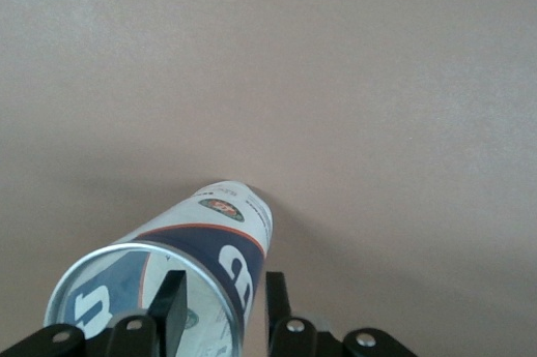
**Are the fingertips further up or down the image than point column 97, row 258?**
The fingertips are further down in the image.

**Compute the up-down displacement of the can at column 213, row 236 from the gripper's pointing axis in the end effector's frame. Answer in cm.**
The up/down offset of the can at column 213, row 236 from the tool axis, in the gripper frame, is 2.8 cm up.

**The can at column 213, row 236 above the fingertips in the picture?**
Yes.

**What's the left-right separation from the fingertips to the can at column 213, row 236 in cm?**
Lining my fingers up with the can at column 213, row 236 takes a sideways move of 0.5 cm left.

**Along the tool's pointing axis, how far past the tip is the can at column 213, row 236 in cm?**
The remaining forward travel before the fingers are even with the can at column 213, row 236 is 1.0 cm.

